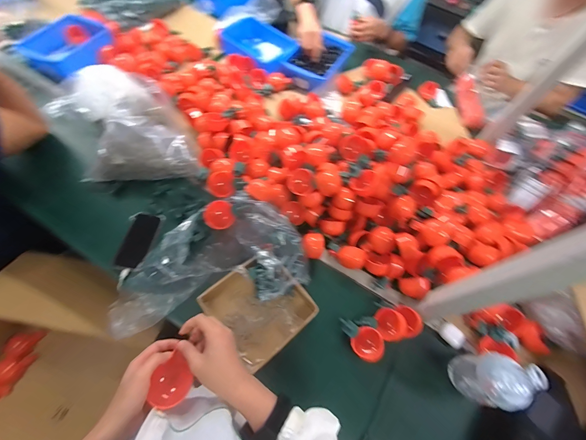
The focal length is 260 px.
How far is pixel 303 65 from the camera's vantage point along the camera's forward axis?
0.953 m

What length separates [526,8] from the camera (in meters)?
0.928

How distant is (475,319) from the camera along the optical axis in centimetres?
61.1

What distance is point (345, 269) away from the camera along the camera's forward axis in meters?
0.653

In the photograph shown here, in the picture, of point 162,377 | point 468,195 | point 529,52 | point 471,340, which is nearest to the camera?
point 162,377

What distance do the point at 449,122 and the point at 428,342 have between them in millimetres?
714

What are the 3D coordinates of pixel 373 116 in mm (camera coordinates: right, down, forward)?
(255, -330, 838)

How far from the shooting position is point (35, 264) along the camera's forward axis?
72.3cm

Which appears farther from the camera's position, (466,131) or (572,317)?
(466,131)

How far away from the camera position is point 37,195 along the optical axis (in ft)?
2.972

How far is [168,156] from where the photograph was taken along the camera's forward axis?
69.4 cm

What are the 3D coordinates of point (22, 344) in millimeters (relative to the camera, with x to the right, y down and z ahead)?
(-752, 345, 724)

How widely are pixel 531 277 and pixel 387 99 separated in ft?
2.627

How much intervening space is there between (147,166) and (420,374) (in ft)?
2.673

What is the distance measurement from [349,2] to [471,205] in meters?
0.936

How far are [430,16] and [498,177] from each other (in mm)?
1279

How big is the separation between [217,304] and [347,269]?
31.9cm

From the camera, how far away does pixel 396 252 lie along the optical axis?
25.03 inches

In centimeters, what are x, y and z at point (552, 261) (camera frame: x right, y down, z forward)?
(30.6, 4.9, 31.2)

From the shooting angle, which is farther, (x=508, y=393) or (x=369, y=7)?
(x=369, y=7)

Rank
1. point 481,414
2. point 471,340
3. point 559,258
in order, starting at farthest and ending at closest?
point 471,340 → point 481,414 → point 559,258

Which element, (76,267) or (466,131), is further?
(466,131)

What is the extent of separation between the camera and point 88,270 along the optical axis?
78.6 cm
